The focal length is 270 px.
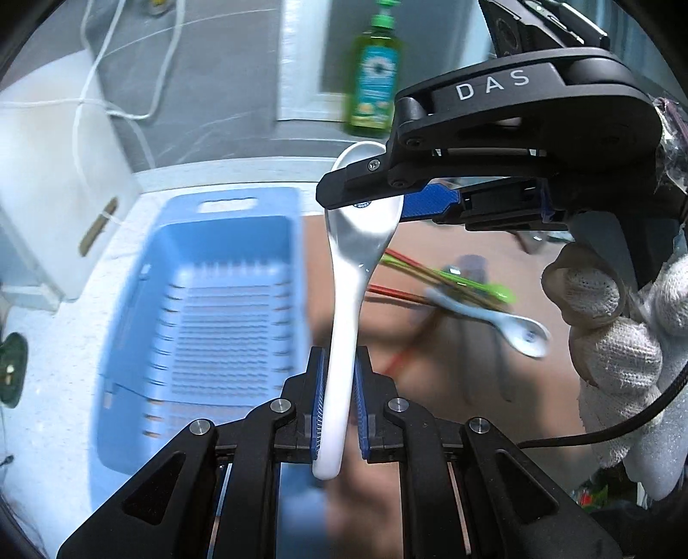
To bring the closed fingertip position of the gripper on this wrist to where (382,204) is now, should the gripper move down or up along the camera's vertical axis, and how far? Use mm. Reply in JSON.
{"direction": "up", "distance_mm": 79}

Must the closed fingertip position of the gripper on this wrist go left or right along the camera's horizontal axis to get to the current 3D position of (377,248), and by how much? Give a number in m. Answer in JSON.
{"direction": "right", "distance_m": 0.020}

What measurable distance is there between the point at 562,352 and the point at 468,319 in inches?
6.65

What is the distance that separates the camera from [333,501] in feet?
0.54

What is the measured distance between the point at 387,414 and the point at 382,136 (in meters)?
0.50

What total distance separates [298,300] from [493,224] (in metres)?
0.16

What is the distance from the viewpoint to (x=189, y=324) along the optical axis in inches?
10.50

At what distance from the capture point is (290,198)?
1.002ft

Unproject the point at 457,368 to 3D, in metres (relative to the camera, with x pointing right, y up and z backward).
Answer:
(0.120, -0.085, -0.245)

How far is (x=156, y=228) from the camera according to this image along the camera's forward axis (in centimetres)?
25.6

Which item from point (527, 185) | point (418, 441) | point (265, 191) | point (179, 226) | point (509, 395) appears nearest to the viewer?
point (418, 441)

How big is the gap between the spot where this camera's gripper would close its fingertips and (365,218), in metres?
0.07

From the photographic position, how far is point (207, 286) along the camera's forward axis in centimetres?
30.2

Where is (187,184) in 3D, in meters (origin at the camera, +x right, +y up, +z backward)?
(-0.302, 0.201, -0.434)

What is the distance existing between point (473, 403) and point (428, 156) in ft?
0.79

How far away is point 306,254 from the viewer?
0.33m

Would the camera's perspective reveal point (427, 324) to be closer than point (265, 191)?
Yes

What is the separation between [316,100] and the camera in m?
0.46

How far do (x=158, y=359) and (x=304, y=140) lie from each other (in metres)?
0.41

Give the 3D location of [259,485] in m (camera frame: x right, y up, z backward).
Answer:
(-0.018, -0.045, -0.046)

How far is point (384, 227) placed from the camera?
0.447 ft

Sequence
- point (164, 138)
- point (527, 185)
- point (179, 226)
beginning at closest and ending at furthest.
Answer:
point (527, 185) → point (179, 226) → point (164, 138)

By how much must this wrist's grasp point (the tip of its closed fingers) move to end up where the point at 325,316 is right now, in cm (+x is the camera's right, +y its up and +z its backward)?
(-1.5, 0.3, -14.6)

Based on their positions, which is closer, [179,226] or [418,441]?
[418,441]

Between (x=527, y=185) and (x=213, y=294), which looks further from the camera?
(x=213, y=294)

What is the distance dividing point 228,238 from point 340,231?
209 millimetres

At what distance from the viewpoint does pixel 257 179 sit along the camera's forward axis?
1.494 ft
